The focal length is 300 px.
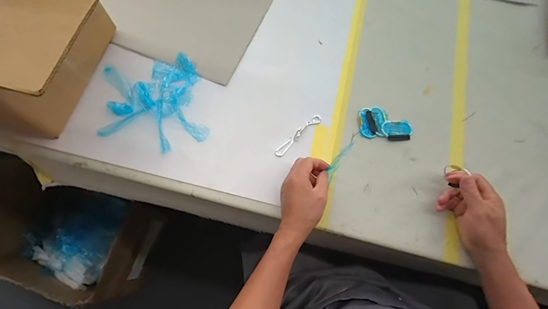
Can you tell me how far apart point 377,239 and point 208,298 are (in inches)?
36.18

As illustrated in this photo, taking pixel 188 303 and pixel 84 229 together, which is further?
pixel 188 303

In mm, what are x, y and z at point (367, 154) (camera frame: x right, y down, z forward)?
(163, 0, 517)

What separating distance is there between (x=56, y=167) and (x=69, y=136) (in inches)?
3.04

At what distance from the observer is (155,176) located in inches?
19.55

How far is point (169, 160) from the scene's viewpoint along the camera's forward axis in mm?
505

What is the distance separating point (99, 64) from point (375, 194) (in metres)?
0.563

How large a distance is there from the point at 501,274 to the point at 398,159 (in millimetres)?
214

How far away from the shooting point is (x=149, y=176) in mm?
496

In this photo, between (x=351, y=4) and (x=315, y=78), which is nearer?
(x=315, y=78)

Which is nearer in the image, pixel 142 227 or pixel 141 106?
pixel 141 106

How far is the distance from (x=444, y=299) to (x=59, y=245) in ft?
3.498

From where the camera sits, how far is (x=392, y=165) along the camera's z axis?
1.687ft

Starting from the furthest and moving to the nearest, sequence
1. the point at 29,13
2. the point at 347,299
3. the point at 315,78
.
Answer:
1. the point at 315,78
2. the point at 347,299
3. the point at 29,13

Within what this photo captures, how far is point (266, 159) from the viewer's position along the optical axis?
510 millimetres

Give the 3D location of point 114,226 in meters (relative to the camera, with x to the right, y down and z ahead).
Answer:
(-0.544, 0.245, 1.009)

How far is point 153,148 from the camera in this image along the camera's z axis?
51.0 cm

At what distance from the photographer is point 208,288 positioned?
1169 mm

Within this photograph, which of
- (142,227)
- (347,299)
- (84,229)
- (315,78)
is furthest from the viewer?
(142,227)

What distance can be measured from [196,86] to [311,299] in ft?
1.415

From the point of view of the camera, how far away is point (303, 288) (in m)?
0.528

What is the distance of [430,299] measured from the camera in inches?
21.91

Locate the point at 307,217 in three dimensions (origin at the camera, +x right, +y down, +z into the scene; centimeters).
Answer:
(4.8, 9.0, 42.3)
